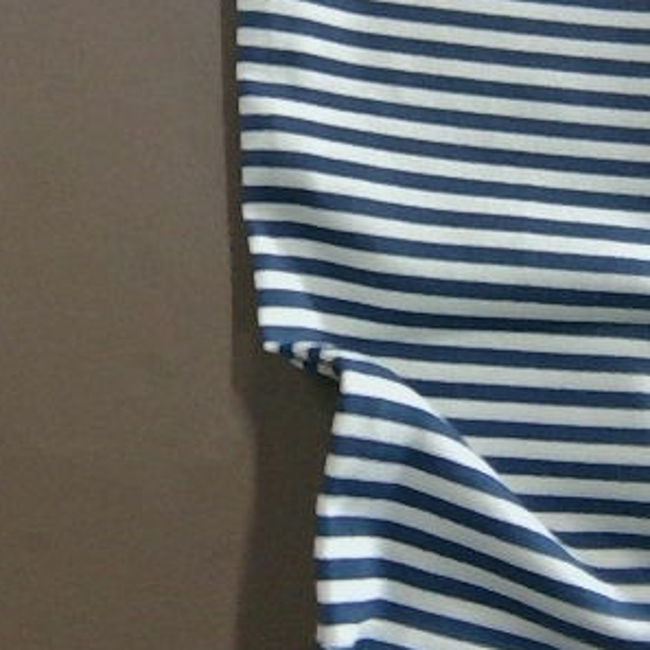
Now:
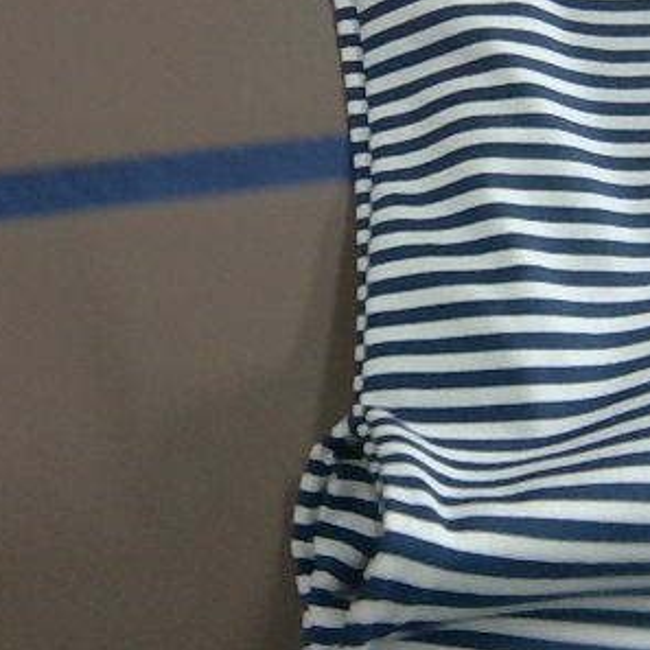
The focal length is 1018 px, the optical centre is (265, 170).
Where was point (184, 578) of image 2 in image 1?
out of view
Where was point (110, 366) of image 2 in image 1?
out of view
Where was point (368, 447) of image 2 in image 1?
out of view
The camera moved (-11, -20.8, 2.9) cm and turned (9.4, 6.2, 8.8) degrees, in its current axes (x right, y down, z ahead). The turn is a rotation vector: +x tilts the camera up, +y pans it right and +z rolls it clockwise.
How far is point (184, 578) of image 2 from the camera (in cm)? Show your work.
Match in image 1: out of view, so can't triangulate
Depth ≈ 18.7 cm
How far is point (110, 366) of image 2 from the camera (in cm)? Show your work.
Match in image 1: out of view, so can't triangulate
Depth ≈ 19.4 cm
